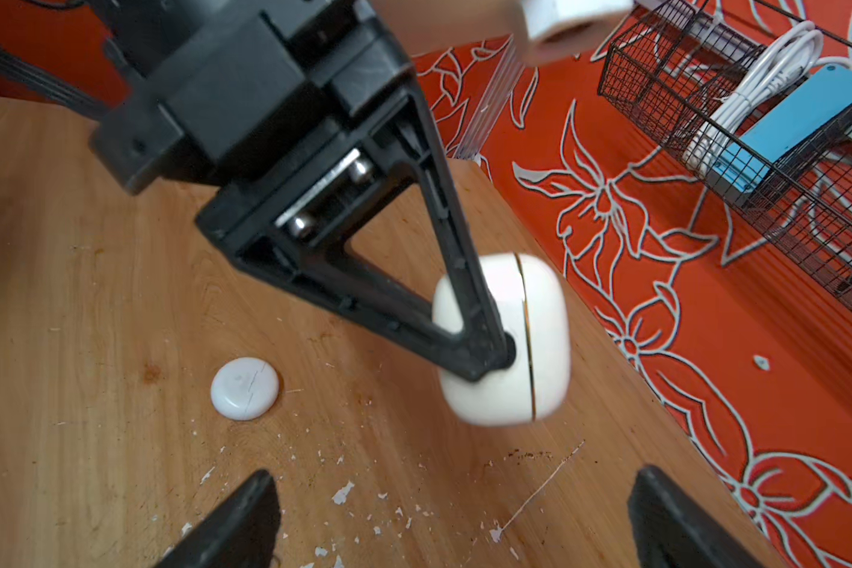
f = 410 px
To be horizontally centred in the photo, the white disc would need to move right.
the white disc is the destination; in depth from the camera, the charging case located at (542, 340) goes farther
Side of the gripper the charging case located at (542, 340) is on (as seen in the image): right
